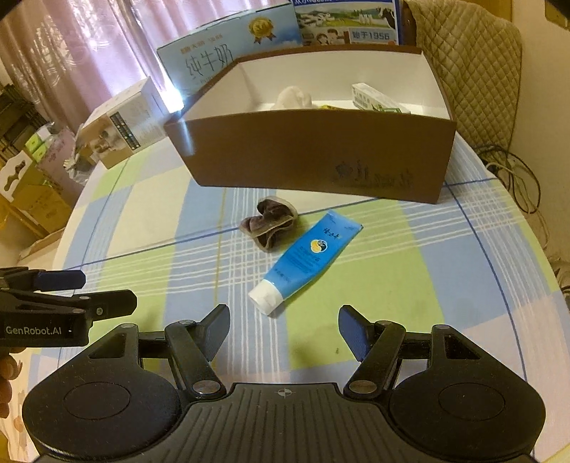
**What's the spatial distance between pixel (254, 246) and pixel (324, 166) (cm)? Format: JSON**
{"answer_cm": 12.3}

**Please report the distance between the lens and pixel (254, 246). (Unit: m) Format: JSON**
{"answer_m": 0.312}

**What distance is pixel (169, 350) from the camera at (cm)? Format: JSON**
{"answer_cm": 7.7}

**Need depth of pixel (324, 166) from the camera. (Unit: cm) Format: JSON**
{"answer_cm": 29.2}

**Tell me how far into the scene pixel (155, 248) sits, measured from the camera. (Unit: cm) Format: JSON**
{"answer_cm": 35.2}

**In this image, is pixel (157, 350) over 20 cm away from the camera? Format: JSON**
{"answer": false}

